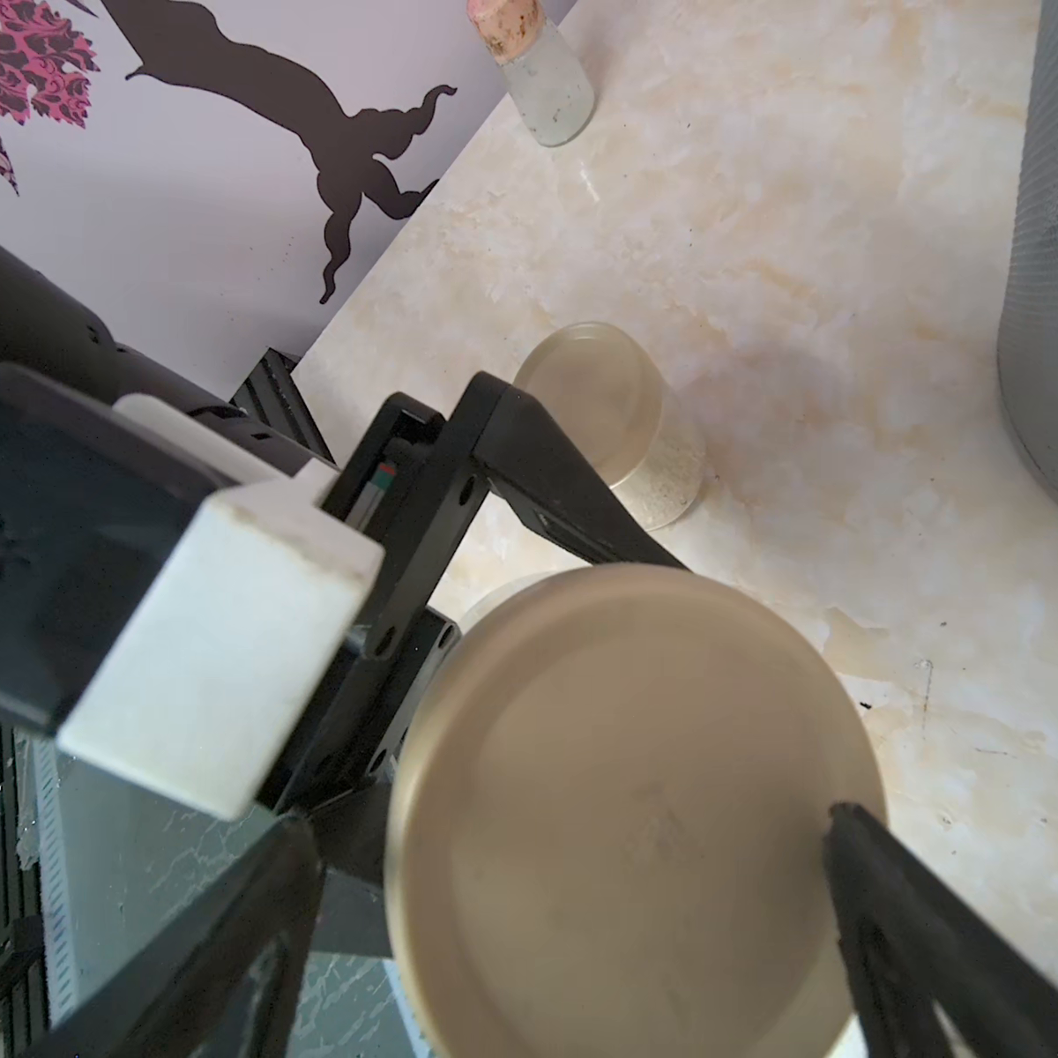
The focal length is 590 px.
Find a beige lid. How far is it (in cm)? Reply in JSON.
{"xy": [588, 372], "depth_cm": 30.0}
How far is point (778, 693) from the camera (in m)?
0.10
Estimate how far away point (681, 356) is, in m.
0.41
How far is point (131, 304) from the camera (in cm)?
57.0
